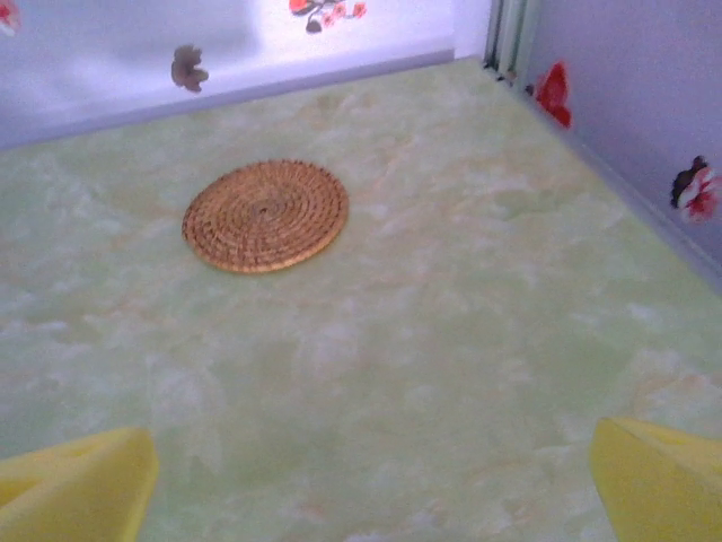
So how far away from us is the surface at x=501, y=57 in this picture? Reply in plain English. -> 45.0 cm.
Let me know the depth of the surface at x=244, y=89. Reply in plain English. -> The surface at x=244, y=89 sits about 42.6 cm away.
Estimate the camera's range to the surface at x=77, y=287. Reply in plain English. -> Its depth is about 26.0 cm.
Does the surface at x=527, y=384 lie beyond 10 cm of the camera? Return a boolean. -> True
